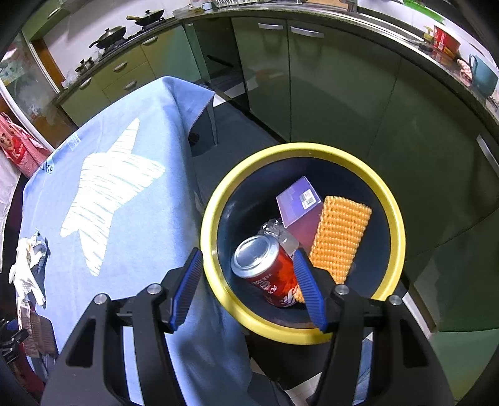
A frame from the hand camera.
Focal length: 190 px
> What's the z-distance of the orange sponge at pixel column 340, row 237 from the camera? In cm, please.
about 20.2 centimetres
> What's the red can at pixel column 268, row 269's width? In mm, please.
about 54 millimetres
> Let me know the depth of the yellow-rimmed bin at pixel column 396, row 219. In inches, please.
about 6.7 inches
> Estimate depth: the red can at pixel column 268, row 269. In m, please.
about 0.195 metres
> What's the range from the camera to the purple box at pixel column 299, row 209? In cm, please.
about 22.4 centimetres
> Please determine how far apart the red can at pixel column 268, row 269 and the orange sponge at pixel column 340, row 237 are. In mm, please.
about 91 millimetres
